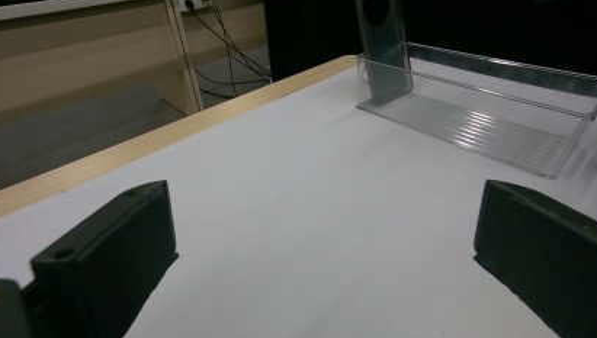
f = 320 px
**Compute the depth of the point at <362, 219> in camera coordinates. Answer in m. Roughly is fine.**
0.29 m

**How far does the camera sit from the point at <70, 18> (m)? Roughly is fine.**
1.25 m

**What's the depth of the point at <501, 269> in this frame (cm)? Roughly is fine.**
9 cm

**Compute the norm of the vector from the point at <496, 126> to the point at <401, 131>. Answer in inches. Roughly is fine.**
4 in

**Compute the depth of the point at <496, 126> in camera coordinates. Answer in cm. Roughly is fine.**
38 cm

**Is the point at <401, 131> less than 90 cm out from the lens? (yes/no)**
Yes

